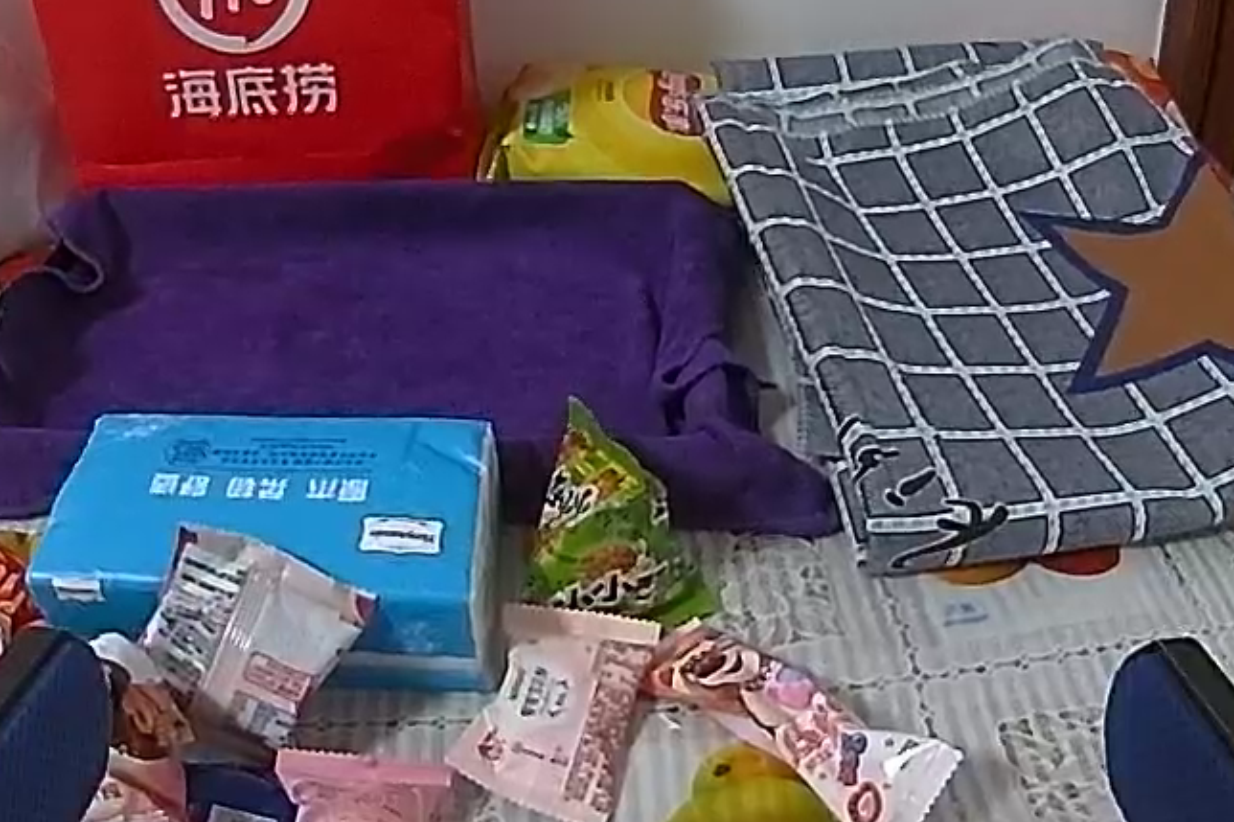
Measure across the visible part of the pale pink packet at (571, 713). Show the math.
Real size ≈ 4.6 cm
Opposite edges: (495, 694), (632, 729)
Size in pixels = √((632 − 495)² + (729 − 694)²) = 141 px
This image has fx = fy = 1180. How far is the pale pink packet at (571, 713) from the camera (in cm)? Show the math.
Depth = focal length × real size / size in pixels = 1180 × 4.6 / 141 = 38.5 cm
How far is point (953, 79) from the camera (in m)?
0.638
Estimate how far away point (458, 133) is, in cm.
60.7
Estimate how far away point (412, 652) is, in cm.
37.2
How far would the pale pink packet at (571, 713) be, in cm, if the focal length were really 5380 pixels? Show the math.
Depth = focal length × real size / size in pixels = 5380 × 4.6 / 141 = 175.5 cm
